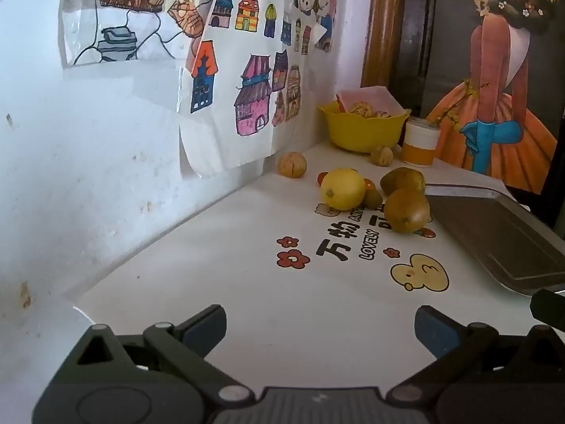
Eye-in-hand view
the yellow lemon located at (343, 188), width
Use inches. Approximately 2.2 inches.
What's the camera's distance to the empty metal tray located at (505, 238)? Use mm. Approximately 361 millimeters.
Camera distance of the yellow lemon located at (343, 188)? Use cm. Approximately 35.1 centimeters.
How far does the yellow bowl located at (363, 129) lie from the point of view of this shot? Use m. Approximately 0.587 meters.
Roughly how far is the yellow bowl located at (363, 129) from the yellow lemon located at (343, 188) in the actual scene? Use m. Approximately 0.296 meters.
